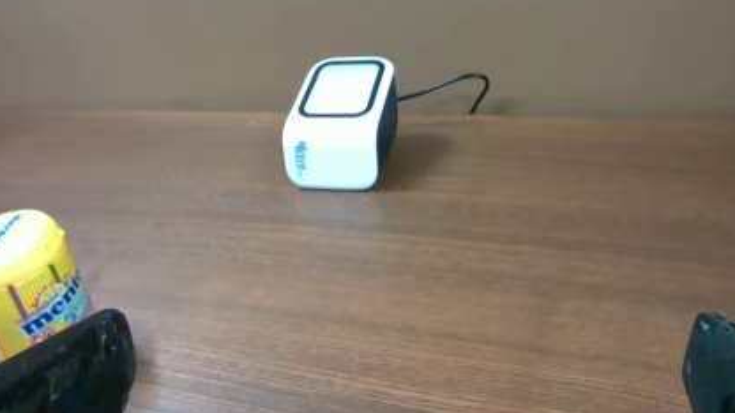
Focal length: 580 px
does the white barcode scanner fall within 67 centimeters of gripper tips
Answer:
Yes.
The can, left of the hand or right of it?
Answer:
Left.
